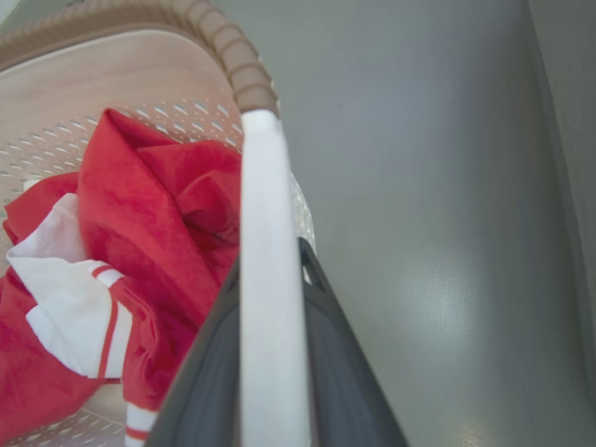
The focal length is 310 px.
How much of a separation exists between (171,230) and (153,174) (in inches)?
1.39

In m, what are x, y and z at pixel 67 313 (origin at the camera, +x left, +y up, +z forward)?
(0.125, -0.049, 0.150)

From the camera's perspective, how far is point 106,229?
154mm

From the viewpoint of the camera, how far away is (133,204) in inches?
6.11

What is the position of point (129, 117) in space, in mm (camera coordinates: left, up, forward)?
(98, 62, 165)

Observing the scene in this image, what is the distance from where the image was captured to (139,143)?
0.170 metres

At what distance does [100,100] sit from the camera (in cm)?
15.9

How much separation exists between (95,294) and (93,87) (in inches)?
4.40

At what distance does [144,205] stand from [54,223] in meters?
0.068

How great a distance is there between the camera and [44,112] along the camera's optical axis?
0.164 metres

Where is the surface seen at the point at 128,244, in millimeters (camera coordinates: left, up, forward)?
(89, -11, 151)

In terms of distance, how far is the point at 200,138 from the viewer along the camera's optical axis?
0.593 feet

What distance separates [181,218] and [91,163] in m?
0.061

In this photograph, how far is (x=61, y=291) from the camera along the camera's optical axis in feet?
0.496

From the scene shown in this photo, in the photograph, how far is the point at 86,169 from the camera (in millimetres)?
160

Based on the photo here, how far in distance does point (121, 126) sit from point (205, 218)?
0.071 m

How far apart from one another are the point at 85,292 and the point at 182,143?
0.325 ft

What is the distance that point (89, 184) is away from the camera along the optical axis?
15.8cm
